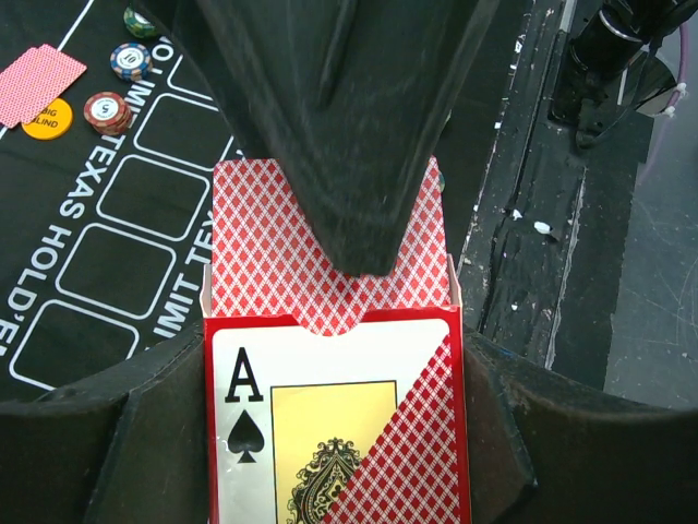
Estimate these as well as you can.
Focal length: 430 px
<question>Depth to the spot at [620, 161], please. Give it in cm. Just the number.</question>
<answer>46.0</answer>
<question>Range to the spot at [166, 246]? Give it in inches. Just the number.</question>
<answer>15.8</answer>
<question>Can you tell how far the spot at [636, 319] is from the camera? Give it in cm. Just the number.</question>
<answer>40.9</answer>
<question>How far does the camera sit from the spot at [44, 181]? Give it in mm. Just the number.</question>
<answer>414</answer>
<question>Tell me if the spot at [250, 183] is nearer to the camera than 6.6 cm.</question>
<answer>No</answer>
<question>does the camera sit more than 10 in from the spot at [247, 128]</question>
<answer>No</answer>
